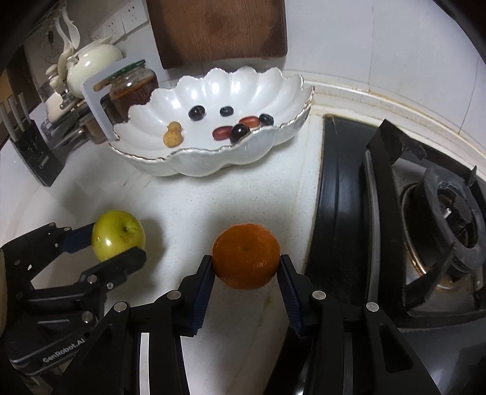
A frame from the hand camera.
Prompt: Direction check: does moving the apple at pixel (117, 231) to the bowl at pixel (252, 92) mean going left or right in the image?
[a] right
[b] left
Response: [a]

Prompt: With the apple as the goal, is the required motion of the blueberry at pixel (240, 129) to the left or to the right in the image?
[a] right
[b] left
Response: [b]

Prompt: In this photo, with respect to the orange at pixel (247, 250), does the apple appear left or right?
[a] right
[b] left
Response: [b]

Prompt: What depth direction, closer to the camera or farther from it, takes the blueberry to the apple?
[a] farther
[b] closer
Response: [b]

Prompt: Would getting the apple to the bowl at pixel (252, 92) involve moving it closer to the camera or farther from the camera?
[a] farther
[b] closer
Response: [a]

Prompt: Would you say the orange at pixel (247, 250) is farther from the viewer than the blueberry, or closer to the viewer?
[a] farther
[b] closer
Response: [b]

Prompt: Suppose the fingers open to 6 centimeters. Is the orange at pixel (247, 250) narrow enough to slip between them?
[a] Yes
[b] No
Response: [a]

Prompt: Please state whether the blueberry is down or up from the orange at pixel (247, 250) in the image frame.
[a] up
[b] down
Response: [a]

